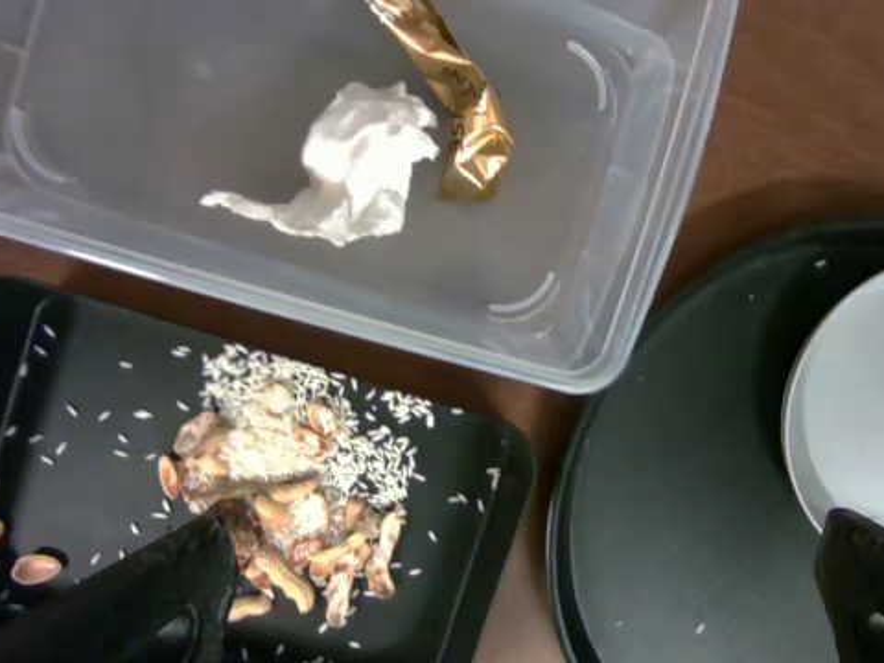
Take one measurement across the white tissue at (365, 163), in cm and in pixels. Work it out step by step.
Physical size ≈ 8.9 cm
Endpoints: (280, 230), (430, 113)
Size in pixels = √((430 - 280)² + (230 - 113)²) = 190 px
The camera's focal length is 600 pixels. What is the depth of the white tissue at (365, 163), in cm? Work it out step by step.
Distance from the camera = focal length × physical size / size in pixels = 600 × 8.9 / 190 = 28.1 cm
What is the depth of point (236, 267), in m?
0.303
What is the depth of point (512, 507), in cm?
33.3
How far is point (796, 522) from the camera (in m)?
0.358
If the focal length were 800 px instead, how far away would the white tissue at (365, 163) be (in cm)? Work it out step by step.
Distance from the camera = focal length × physical size / size in pixels = 800 × 8.9 / 190 = 37.5 cm
